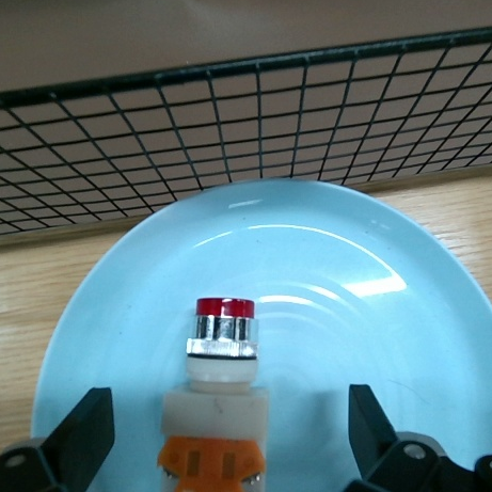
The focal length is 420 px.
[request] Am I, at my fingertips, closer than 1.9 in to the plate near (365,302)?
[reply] No
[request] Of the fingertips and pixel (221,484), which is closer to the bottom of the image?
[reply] Pixel (221,484)
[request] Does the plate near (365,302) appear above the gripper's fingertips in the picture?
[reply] Yes
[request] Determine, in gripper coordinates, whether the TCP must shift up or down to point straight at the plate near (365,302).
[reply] Up
